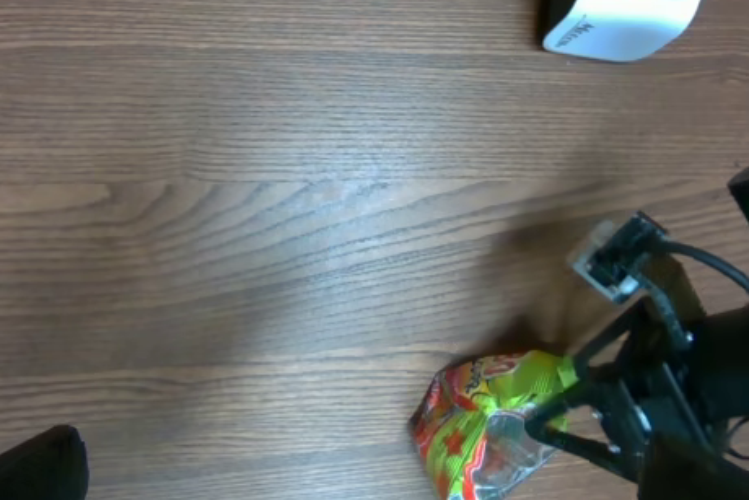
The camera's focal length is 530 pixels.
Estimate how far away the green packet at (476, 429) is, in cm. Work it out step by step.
Actual size ≈ 12.1 cm
Endpoints: (428, 475), (556, 357)
Size in pixels = sqrt((556 - 428)^2 + (475 - 357)^2) = 174 px
Depth = focal length * actual size / size in pixels = 530 * 12.1 / 174 = 36.9 cm
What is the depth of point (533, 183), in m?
0.41
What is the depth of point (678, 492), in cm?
7.7
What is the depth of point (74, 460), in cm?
9.4
